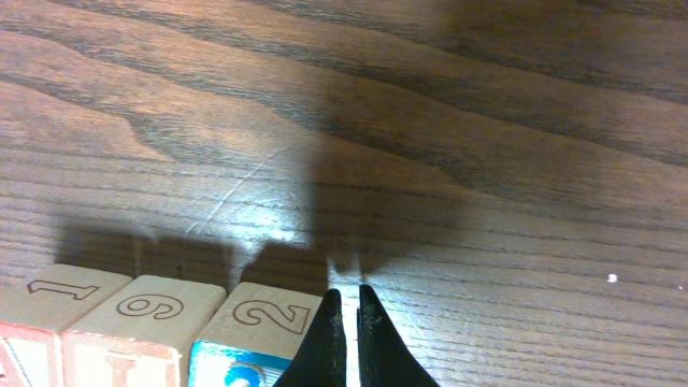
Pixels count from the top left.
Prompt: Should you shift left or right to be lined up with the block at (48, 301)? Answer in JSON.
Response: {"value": "left"}

